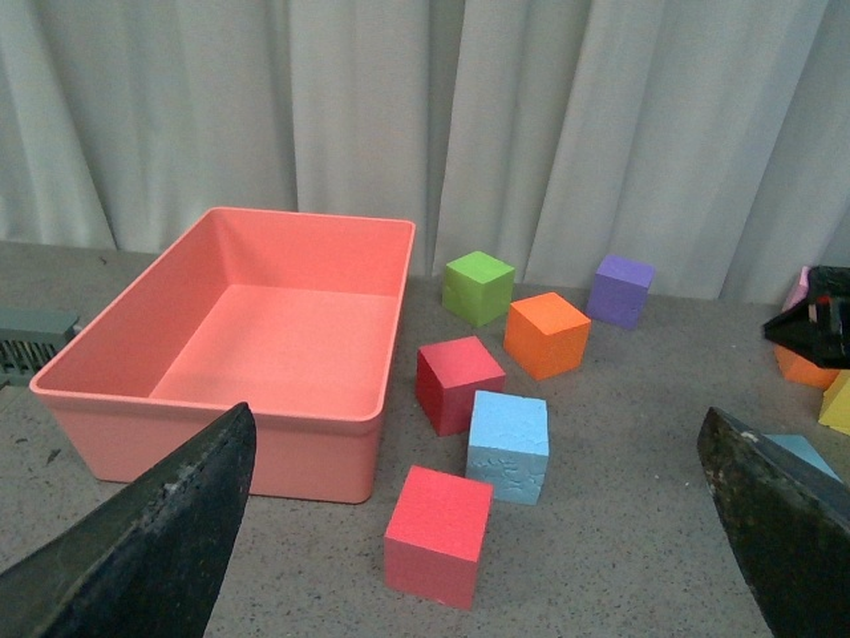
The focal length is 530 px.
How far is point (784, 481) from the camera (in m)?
0.08
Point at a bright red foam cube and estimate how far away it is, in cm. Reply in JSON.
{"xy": [438, 524], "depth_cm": 33.6}
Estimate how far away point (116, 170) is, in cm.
69.6
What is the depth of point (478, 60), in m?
0.57
